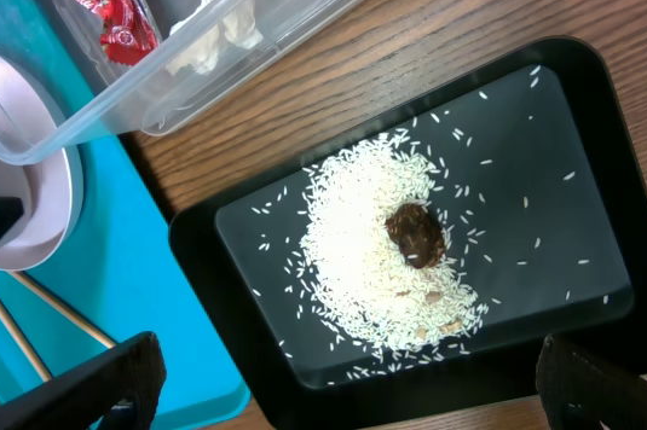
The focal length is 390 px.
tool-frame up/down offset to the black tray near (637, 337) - down: 0.09m
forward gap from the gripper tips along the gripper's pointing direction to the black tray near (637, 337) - 0.11m
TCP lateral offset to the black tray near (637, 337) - right: 0.17m
